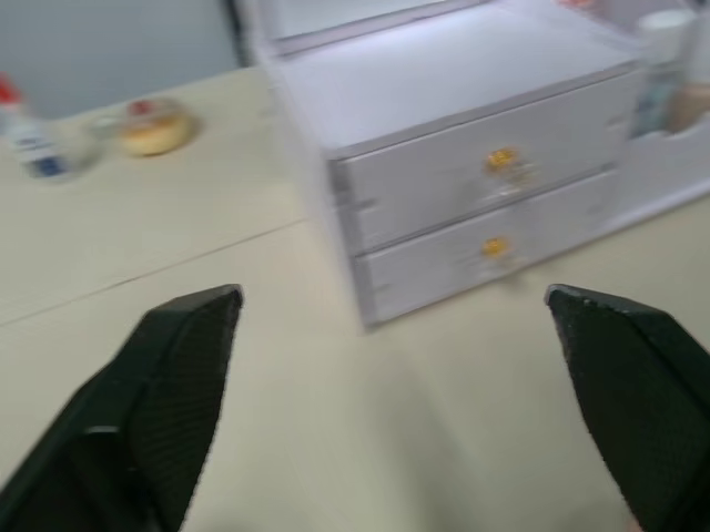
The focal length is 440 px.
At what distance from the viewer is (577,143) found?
223 millimetres

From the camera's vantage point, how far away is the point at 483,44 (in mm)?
247

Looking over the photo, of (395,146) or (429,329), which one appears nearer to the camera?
(395,146)

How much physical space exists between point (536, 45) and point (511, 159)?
7.1cm

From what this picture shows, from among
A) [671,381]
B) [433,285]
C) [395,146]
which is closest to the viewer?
[671,381]

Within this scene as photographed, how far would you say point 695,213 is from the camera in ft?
0.974

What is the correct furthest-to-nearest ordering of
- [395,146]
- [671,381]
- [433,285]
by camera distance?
[433,285]
[395,146]
[671,381]

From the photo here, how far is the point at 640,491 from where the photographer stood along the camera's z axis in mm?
68

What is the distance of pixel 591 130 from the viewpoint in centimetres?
22.2

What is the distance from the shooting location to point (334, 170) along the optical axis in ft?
0.620

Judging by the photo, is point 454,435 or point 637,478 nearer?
point 637,478

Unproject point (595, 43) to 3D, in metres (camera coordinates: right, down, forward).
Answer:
(0.124, -0.113, 0.224)

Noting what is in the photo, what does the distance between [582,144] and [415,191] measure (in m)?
0.095

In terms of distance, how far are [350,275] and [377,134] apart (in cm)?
7.5

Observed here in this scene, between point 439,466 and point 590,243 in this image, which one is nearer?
point 439,466

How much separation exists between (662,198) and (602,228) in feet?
0.164

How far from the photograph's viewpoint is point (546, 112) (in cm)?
20.5

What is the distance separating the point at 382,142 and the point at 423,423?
0.137 m

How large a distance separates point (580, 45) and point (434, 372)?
18.7 centimetres

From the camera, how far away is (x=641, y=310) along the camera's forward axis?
0.074m

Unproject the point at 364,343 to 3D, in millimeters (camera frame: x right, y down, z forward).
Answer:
(5, 48, 259)

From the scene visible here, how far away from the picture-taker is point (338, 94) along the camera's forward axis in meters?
0.228

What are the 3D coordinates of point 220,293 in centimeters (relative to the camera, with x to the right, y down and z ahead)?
(-2.8, 0.7, 9.1)
